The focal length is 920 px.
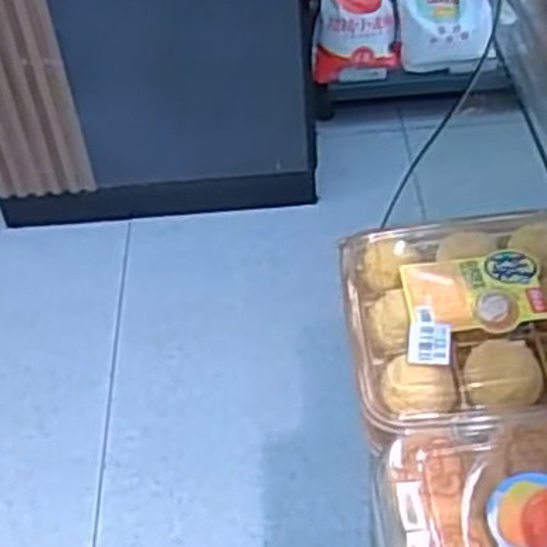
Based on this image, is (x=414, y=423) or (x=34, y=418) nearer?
(x=414, y=423)

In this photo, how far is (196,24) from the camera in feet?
5.61

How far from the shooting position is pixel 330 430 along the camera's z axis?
1437 mm

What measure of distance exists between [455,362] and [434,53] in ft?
4.00

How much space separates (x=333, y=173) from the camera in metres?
1.86

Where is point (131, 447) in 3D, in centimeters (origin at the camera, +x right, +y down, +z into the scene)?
(-22.9, 27.8, 149.1)

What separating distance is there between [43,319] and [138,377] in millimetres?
244

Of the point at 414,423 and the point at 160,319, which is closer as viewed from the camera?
the point at 414,423

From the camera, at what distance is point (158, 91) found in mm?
1766

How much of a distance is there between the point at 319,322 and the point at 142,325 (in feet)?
1.05

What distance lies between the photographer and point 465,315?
701mm

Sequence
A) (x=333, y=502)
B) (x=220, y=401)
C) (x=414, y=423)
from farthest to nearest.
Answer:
(x=220, y=401)
(x=333, y=502)
(x=414, y=423)

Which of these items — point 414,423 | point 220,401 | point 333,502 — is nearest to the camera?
point 414,423

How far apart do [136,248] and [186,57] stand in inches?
15.07

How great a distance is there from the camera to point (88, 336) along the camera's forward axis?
1.66 m

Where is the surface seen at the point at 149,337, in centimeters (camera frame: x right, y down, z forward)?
(-22.0, 11.4, 163.6)

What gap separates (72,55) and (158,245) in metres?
0.41

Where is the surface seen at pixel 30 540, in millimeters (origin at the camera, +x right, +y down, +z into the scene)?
(-365, 400, 1397)

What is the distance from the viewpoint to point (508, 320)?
2.271ft

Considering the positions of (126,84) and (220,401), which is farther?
(126,84)

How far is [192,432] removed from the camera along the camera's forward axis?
58.87 inches

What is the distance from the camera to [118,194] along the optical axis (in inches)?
70.20

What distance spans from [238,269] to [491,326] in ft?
3.54
